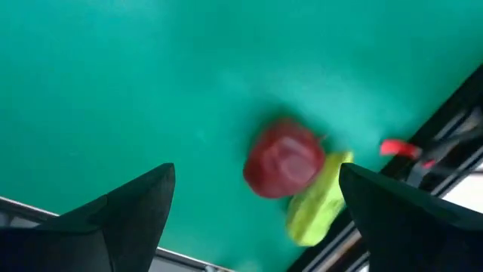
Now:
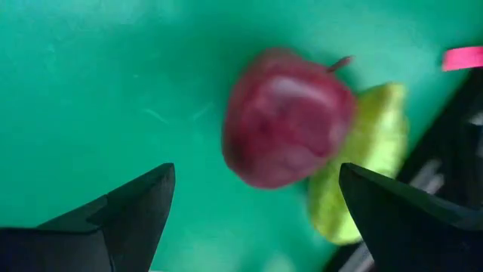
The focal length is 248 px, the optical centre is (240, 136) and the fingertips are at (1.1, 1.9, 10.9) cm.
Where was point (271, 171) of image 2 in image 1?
[271, 188]
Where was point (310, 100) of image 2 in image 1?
[301, 152]
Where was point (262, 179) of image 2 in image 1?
[265, 191]
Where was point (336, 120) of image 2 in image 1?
[312, 166]
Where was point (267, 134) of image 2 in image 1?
[273, 168]
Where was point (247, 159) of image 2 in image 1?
[259, 179]
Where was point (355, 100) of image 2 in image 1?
[325, 157]
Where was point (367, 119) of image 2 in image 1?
[329, 171]
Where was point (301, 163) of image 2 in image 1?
[289, 187]
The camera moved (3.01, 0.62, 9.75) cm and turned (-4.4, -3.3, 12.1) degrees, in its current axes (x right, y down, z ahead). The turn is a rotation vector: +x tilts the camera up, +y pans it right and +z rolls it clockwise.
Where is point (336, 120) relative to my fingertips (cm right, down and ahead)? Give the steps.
In image 1: (312, 166)
Lens distortion: small, but the point shifts too little to triangulate reliably
Depth by eye ≈ 12.7 cm
Right of the camera = (x − centre x) × depth / focal length = (336 − 240) × 12.7 / 248 = 4.9 cm
Down from the camera = (y − centre y) × depth / focal length = (120 − 136) × 12.7 / 248 = -0.8 cm
Offset = (right, down, depth) − fingertips = (4.9, -0.8, 12.7) − (1.1, 1.9, 10.9) = (3.8, -2.7, 1.8) cm
Would closing now pinch that exact spot? no
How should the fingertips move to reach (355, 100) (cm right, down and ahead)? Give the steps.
In image 1: (325, 157)
Lens distortion: small, but the point shifts too little to triangulate reliably
Depth by eye ≈ 16.4 cm
Right of the camera = (x − centre x) × depth / focal length = (355 − 240) × 16.4 / 248 = 7.6 cm
Down from the camera = (y − centre y) × depth / focal length = (100 − 136) × 16.4 / 248 = -2.4 cm
Offset = (right, down, depth) − fingertips = (7.6, -2.4, 16.4) − (1.1, 1.9, 10.9) = (6.5, -4.3, 5.5) cm
Would closing now pinch that exact spot? no
